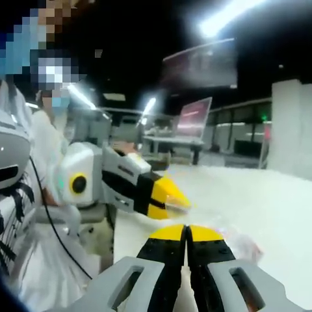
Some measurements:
From this vantage point, how far off is the laptop at 189,121 in meters? Just the number. 0.808
How far is it from the point at 207,107 over to the laptop at 189,121 in meters? Just the number. 0.174
Distance, the point at 212,256 to the point at 236,126 in meters? Just the number. 4.395
